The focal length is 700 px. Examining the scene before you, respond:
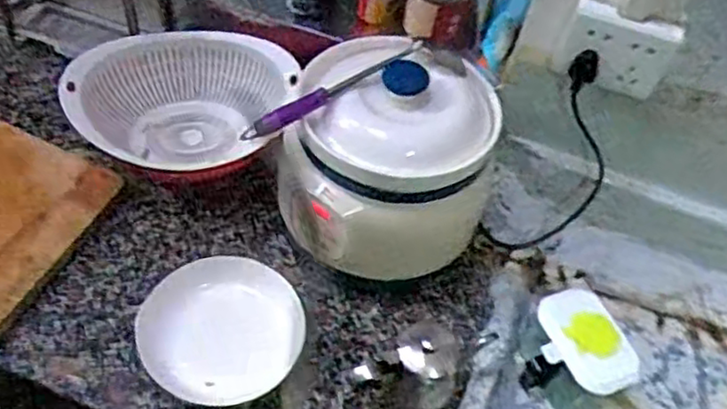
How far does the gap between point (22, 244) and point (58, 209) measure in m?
0.055

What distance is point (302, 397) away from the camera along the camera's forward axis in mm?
722

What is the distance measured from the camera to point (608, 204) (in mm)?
889

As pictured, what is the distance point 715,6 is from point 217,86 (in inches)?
22.66

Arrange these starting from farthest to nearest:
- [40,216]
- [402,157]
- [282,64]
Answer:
1. [282,64]
2. [40,216]
3. [402,157]

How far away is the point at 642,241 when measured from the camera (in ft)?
2.970

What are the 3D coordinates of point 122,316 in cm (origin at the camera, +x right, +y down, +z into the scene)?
(-26.1, 12.1, 75.2)

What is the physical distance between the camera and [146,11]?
3.216 ft

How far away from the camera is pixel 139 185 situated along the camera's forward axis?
0.840 meters

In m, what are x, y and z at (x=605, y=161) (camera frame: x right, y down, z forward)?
(0.290, -0.051, 0.846)

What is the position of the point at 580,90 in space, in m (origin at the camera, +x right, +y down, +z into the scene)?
(0.237, -0.125, 0.771)

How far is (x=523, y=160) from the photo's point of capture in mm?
897

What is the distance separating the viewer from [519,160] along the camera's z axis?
0.897 m

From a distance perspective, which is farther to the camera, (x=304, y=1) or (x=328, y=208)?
(x=304, y=1)

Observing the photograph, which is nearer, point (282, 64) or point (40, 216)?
point (40, 216)

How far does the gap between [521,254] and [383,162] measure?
265 mm

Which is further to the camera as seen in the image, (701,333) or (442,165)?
(701,333)

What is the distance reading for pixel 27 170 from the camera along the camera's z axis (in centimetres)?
83.1

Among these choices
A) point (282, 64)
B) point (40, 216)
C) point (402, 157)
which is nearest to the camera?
point (402, 157)

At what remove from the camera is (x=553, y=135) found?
860 millimetres

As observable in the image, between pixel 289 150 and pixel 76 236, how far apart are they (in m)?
0.286

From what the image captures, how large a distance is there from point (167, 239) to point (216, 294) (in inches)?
4.17

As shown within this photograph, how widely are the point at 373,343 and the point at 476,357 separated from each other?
11.3 cm
